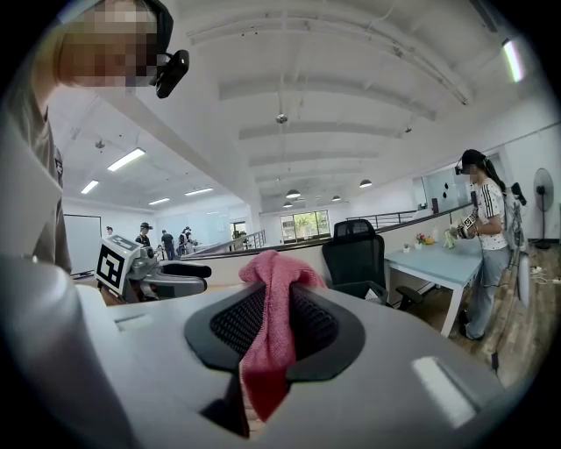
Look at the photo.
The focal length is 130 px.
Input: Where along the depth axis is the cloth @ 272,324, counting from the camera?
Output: Roughly 0.3 ft
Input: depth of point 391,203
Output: Roughly 14.7 ft
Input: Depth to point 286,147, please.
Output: Roughly 13.2 ft
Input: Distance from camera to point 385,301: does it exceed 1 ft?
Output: Yes
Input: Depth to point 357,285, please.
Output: Roughly 2.9 ft
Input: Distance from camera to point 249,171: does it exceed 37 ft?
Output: No
